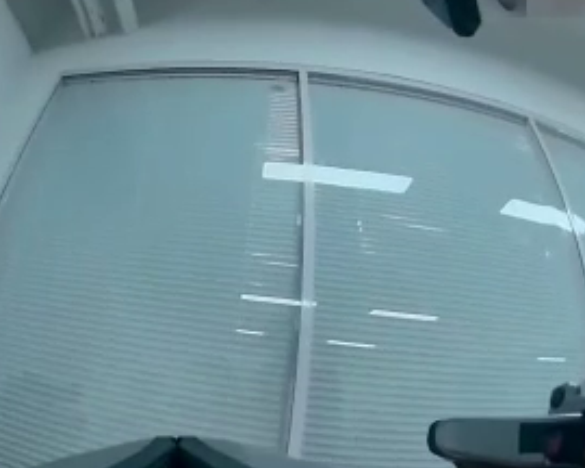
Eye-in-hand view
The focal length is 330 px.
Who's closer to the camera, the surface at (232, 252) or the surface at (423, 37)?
Going with the surface at (232, 252).

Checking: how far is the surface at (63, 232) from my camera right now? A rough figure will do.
That's 89 cm.

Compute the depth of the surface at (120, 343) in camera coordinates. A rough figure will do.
About 75 cm from the camera.

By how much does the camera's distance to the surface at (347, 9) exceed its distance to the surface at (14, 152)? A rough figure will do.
By about 77 cm.

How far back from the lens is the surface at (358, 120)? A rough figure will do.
Estimated at 130 cm.

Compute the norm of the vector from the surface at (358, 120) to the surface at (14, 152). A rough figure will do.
Around 137 cm, point to point.

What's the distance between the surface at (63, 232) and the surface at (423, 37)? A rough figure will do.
About 198 cm, straight-line.

